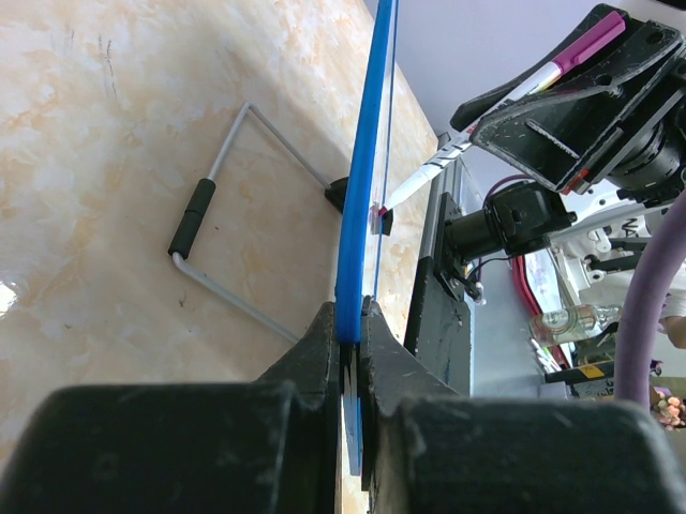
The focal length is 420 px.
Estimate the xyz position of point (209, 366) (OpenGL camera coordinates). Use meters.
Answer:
(-0.071, -0.056, -0.214)

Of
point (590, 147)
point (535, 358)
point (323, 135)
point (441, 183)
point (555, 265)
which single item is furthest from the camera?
point (555, 265)

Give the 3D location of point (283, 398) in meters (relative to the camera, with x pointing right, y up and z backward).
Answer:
(-0.006, -0.013, -0.038)

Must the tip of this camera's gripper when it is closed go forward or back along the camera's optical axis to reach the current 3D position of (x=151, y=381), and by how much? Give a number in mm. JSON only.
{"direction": "forward", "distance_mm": 37}

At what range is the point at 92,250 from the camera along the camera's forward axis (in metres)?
0.183

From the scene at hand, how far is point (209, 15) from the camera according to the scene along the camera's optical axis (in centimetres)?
30.7

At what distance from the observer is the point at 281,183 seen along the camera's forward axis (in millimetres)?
316

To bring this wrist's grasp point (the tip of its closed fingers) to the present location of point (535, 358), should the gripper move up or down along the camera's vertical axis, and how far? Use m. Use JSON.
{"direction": "down", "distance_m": 0.181}

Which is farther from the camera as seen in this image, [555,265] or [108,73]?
[555,265]

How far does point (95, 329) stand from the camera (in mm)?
174

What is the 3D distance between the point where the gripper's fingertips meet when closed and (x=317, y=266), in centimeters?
17.6

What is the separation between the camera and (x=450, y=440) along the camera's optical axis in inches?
1.24

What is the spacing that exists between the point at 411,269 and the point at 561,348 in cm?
67.1

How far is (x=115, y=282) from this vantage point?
0.187 meters

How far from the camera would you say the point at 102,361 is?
17.2 cm

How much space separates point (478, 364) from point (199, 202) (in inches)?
17.06

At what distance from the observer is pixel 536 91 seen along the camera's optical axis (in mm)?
230

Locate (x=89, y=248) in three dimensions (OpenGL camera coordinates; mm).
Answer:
(-114, 4, -182)

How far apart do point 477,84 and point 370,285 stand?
0.533 meters

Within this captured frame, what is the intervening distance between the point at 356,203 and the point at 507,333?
68.1 cm

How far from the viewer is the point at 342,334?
10.3 cm

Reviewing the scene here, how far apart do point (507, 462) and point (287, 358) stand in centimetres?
6.9

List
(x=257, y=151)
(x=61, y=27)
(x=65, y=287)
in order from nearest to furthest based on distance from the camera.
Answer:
(x=65, y=287), (x=61, y=27), (x=257, y=151)

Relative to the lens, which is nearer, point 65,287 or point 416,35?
point 65,287

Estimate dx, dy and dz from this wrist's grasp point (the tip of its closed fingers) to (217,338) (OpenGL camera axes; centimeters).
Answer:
(-7.1, -2.4, -7.5)

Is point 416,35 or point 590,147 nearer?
point 590,147

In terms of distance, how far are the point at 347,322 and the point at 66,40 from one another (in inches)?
8.37
